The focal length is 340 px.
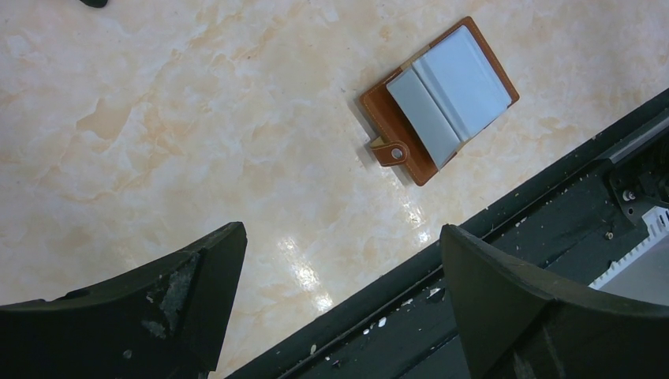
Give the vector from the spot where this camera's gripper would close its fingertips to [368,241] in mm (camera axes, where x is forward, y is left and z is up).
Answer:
(185, -27, -31)

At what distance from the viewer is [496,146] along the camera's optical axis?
36.7 cm

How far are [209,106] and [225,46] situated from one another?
5.4cm

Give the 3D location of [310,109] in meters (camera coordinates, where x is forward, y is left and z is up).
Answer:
(0.316, 0.027, 0.074)

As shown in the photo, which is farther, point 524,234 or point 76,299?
point 524,234

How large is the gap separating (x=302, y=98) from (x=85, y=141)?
18.2 centimetres

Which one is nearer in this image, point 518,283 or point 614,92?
point 518,283

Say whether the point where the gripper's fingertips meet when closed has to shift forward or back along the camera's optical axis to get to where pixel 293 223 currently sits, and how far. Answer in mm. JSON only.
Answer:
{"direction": "forward", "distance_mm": 167}

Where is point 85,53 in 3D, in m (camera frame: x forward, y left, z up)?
(0.271, 0.205, 0.110)

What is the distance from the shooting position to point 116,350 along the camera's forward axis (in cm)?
6.5

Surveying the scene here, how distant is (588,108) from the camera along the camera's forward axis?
396 mm

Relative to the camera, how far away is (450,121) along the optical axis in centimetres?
34.3

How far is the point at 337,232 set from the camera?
1.071 feet

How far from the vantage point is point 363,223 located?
0.33 metres

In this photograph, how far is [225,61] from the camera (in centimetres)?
29.7

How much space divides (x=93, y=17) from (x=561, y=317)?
1.172 ft

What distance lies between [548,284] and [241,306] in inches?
10.93

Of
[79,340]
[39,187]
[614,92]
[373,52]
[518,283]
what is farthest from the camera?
[614,92]

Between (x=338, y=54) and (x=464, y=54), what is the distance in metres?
0.13

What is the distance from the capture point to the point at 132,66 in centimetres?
28.0

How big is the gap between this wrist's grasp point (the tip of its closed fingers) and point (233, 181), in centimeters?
18.1

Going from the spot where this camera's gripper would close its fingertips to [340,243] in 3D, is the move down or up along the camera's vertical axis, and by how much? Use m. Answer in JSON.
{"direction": "down", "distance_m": 0.032}

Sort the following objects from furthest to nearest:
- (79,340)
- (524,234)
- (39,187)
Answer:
(524,234), (39,187), (79,340)

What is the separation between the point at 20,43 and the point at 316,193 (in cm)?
25.9

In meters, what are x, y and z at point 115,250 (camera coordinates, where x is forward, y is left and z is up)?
(0.280, 0.186, -0.051)

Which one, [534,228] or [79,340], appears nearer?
[79,340]

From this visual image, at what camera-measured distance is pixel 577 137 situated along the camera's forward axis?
39.3cm
